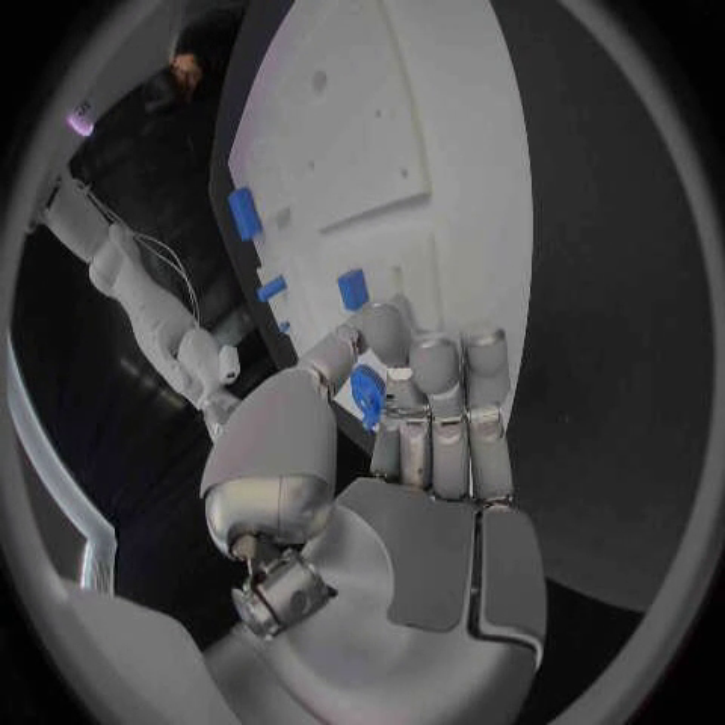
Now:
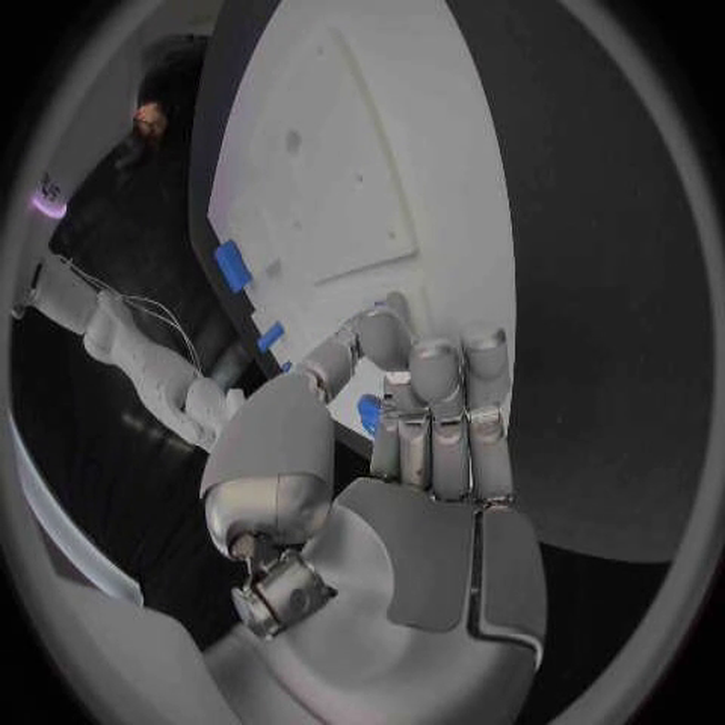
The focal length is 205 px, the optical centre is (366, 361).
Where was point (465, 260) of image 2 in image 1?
[481, 211]
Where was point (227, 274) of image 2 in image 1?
[237, 218]
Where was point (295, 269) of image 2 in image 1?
[304, 217]
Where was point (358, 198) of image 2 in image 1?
[375, 135]
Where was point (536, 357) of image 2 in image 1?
[551, 339]
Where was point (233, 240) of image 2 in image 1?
[248, 186]
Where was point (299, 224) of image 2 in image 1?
[313, 165]
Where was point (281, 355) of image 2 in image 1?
[280, 310]
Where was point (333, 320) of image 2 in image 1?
[334, 274]
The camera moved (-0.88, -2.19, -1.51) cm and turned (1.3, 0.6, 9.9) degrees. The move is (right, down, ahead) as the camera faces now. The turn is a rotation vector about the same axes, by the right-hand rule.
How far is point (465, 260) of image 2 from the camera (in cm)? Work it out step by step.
Same point in image 1: (481, 211)
Lens distortion: too large to triangulate
Depth by eye ~ 9.7 cm
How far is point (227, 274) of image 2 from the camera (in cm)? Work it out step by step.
Same point in image 1: (237, 218)
Lens distortion: too large to triangulate
Depth by eye ~ 24.8 cm
